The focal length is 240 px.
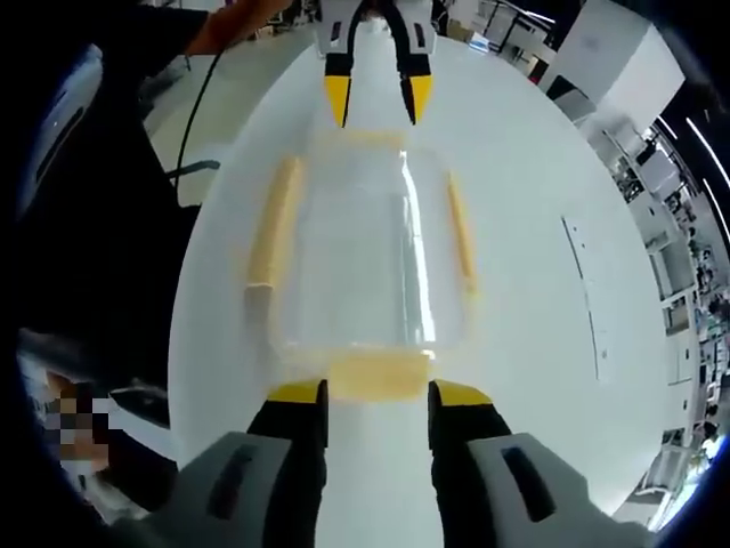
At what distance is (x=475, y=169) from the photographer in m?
0.34

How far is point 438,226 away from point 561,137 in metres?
0.73

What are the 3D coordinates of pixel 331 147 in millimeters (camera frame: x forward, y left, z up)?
(303, 68, 186)

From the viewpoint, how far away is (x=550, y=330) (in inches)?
9.98

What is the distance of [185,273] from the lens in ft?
0.68

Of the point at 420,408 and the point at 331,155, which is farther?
the point at 331,155

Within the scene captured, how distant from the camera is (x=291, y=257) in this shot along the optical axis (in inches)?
9.27

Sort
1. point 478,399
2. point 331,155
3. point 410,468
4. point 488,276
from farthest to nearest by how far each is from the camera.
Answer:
point 331,155 > point 488,276 > point 410,468 > point 478,399

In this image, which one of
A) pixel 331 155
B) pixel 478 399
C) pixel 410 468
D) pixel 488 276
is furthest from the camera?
pixel 331 155

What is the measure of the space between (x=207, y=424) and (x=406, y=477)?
0.662 feet

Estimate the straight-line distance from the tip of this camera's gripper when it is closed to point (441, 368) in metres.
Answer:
0.11

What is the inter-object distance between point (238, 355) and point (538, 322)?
0.34m

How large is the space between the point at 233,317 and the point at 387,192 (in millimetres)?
226

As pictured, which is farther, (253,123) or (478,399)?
(253,123)

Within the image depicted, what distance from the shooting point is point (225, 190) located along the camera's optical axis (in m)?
0.25

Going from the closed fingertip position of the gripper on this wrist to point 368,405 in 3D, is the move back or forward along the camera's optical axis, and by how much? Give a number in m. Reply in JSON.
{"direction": "forward", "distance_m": 0.068}

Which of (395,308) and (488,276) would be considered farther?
(488,276)

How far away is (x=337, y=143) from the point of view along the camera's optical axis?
0.31 metres

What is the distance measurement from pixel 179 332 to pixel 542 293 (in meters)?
0.44

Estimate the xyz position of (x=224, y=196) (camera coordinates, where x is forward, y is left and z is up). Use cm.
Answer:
(24.9, 19.8, 10.4)

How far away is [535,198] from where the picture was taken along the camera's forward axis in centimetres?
34.3

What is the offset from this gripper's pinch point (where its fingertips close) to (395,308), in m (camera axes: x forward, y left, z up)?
(0.106, -0.005, 0.026)

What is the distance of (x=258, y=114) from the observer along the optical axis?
1.049 feet

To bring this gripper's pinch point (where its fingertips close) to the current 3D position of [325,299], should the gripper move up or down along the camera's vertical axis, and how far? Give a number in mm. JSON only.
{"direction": "up", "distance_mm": 35}

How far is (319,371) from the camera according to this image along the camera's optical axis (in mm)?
200

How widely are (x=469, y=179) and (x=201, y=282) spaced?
1.241 ft

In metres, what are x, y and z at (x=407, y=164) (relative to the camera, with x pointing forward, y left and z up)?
(0.311, -0.041, 0.159)
